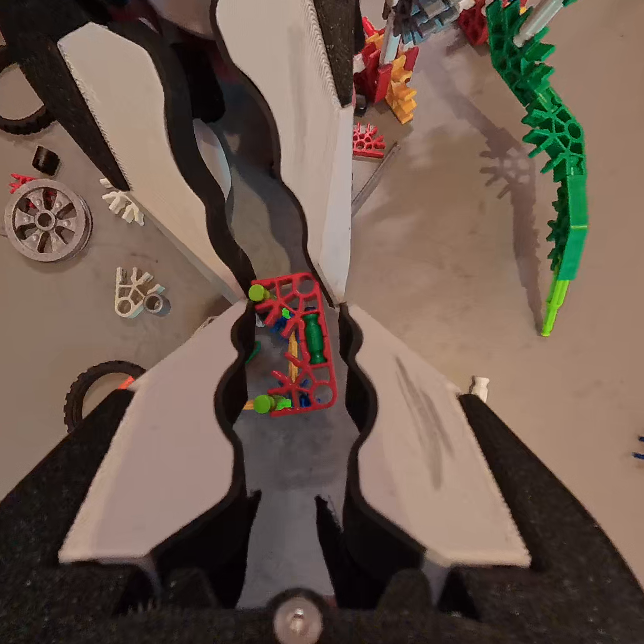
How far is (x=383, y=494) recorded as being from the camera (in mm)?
71

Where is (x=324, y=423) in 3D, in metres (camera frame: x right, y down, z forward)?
(0.001, 0.047, 0.189)

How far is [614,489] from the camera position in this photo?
182 millimetres

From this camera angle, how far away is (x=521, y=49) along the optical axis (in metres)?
0.161

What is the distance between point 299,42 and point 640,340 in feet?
0.596

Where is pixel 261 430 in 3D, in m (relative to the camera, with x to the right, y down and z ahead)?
(-0.028, 0.051, 0.189)

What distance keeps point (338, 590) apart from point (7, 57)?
30.0cm

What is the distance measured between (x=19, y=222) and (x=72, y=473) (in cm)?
17.7

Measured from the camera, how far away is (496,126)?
207mm

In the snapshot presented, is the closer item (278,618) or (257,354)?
(278,618)

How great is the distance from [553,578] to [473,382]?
0.134 m

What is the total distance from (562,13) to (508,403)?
182 millimetres

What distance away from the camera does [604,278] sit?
0.196 meters

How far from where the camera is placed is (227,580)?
177mm

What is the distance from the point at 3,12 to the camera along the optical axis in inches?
4.57

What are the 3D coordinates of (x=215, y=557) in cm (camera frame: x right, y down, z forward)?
(-1.8, 4.0, 6.8)

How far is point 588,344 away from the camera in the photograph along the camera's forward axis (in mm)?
192

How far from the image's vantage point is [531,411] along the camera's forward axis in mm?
188

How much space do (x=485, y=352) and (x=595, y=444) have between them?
0.060m
